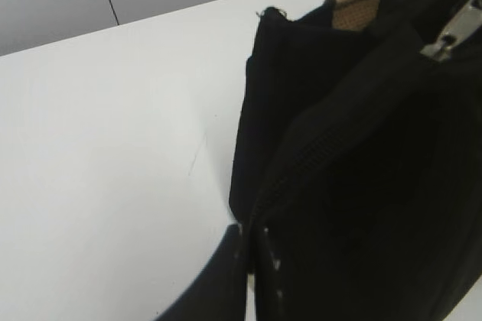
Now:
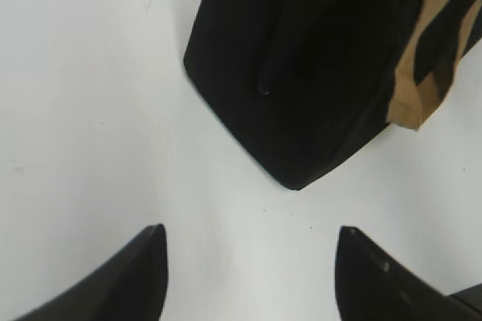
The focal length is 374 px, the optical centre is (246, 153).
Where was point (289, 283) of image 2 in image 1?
out of view
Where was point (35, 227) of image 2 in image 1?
out of view
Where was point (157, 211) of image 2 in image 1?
out of view
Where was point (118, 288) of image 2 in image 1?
on the gripper
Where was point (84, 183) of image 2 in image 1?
out of view
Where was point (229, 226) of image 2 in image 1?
out of view
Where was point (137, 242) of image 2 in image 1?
on the gripper
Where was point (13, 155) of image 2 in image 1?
out of view
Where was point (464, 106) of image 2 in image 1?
out of view
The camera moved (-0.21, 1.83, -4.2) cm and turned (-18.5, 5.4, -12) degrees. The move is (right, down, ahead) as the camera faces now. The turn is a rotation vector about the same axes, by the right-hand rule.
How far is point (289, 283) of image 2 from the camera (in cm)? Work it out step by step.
Match in image 1: out of view, so can't triangulate
Depth by eye ≈ 27.4 cm
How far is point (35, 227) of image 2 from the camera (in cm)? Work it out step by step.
Match in image 1: out of view, so can't triangulate
Depth by eye ≈ 26.3 cm
